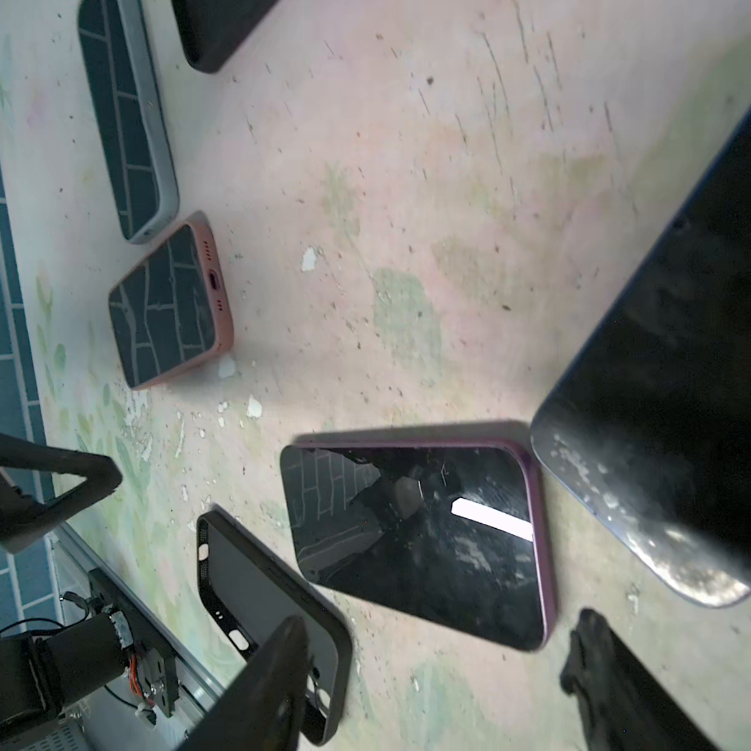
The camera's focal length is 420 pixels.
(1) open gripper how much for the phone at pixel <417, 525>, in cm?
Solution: ~7.2 cm.
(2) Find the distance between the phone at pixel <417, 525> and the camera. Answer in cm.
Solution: ~17.5 cm.
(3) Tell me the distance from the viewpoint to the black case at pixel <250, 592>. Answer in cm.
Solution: ~27.2 cm.
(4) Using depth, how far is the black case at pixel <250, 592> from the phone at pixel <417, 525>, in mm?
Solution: ~163 mm.
